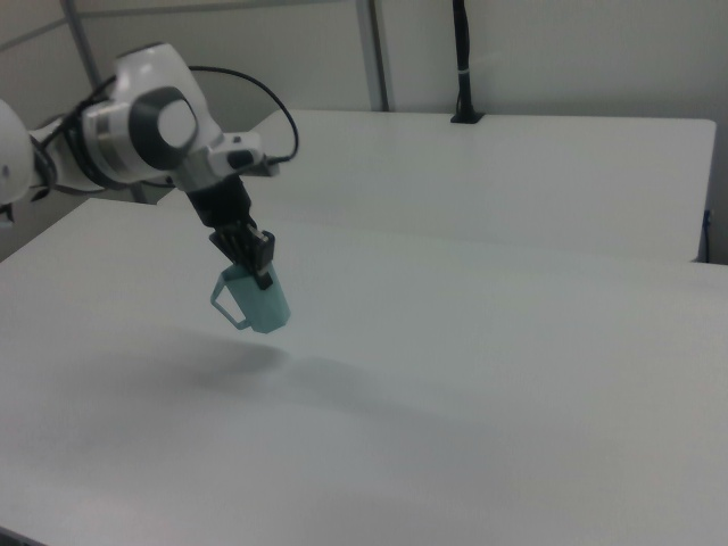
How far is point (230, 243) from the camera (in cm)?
97.9
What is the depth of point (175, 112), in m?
0.804
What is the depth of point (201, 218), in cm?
94.1
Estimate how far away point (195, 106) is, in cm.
86.1
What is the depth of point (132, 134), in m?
0.766
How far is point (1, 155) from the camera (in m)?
0.584
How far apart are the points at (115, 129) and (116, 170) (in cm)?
5.0
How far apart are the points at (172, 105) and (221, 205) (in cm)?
16.1
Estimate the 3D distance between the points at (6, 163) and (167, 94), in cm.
26.0
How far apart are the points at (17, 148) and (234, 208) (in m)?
0.352
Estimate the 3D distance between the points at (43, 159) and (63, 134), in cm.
4.3
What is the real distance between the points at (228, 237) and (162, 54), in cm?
26.3
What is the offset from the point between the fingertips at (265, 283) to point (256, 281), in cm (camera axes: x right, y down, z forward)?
-1.2, -0.3, -0.9
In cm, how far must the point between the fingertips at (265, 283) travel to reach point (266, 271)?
2.9
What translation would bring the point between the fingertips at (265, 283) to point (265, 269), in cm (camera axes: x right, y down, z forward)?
0.3, -2.2, -2.3
